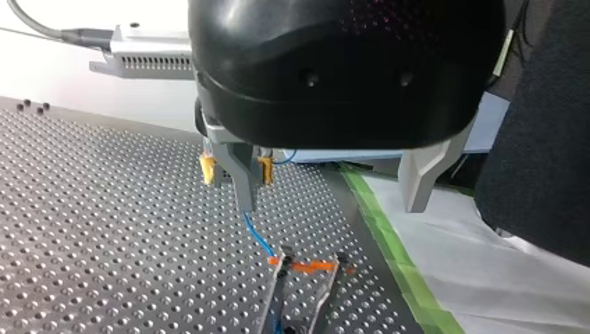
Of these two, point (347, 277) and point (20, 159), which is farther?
point (20, 159)

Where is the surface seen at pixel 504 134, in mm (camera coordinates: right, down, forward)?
(392, -88, 814)

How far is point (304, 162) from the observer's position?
2.578 ft

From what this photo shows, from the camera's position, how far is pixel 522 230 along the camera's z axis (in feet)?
2.575

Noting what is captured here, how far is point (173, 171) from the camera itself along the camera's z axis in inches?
24.51

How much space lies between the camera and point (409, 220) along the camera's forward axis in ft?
2.254

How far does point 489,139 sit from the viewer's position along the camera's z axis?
0.894 meters

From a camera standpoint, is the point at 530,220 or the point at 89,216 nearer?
the point at 89,216

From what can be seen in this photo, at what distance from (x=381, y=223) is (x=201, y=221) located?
27.7 cm

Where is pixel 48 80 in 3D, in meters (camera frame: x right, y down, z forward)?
(-0.456, -0.182, 0.769)

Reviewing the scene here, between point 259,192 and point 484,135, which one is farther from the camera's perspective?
point 484,135

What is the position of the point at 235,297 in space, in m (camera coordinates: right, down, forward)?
(-0.061, 0.111, 0.403)

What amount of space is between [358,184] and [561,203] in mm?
349

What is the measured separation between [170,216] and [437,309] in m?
0.327

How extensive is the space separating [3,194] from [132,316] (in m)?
0.237

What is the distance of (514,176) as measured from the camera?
2.606 feet

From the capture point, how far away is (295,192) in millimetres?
666

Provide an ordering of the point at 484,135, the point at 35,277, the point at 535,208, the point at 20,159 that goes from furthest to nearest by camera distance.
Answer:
the point at 484,135, the point at 535,208, the point at 20,159, the point at 35,277

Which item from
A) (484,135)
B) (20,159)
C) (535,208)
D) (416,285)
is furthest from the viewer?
(484,135)

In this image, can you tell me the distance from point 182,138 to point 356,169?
0.341 metres

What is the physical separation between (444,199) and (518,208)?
13.0 cm

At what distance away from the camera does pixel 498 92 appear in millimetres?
1216

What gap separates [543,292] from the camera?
1.920ft
